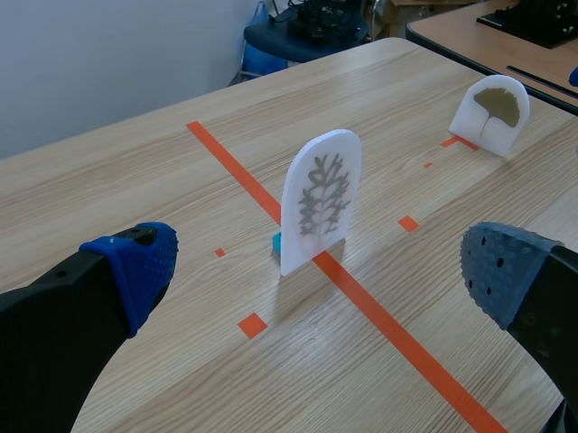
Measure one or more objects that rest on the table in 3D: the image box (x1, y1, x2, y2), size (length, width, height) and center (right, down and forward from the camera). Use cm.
- white rounded board: [281, 130, 361, 275], [8.7, 1.5, 14.5], [2.9, -0.7, 32.6] cm

